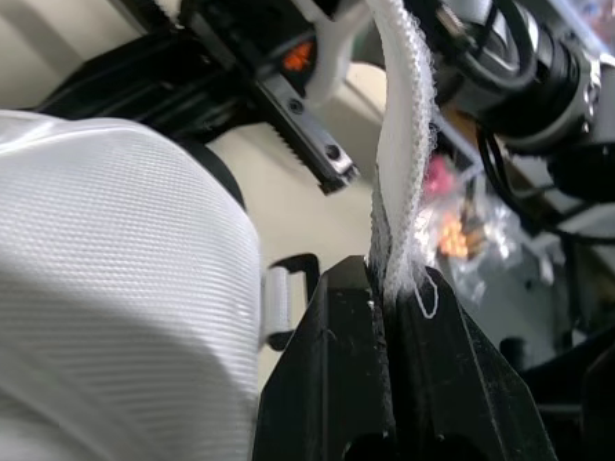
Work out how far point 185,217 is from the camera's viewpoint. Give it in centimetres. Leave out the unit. 12.0
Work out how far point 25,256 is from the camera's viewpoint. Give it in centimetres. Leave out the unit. 9.0
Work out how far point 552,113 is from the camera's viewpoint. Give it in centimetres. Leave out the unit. 28.2
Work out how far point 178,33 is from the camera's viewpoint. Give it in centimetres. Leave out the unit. 18.1
